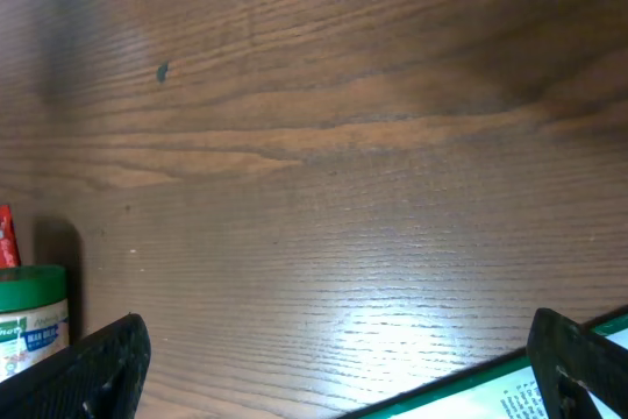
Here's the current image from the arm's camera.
left or right from the gripper to the green lid at pixel <26, 286>: left
the green lid at pixel <26, 286> forward offset from the jaw tips along the gripper's axis: 6.6 inches
